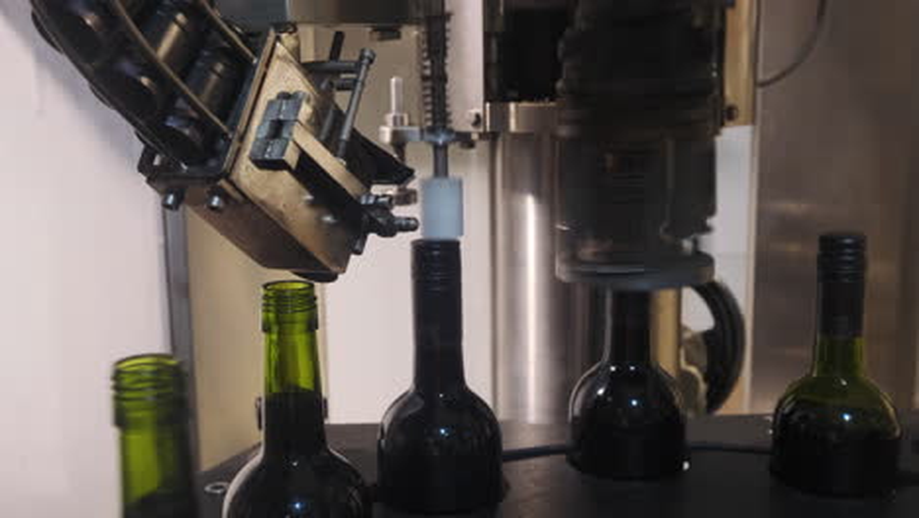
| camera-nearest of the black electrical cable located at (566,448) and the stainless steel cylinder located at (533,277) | The black electrical cable. |
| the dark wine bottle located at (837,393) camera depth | 88 cm. |
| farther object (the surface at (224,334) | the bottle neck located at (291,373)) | The surface at (224,334). |
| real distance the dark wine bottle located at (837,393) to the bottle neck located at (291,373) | 32 cm. |
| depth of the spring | 89 cm. |
